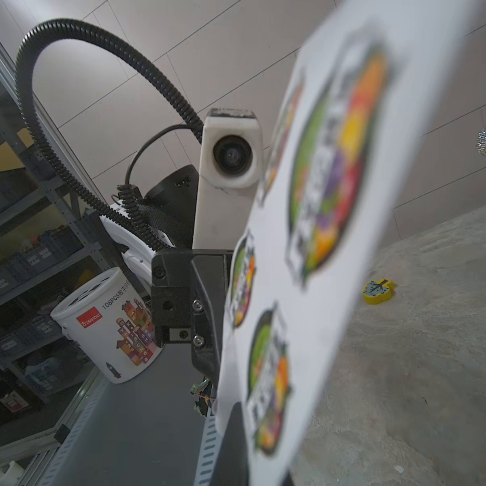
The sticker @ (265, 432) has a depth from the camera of six centimetres.
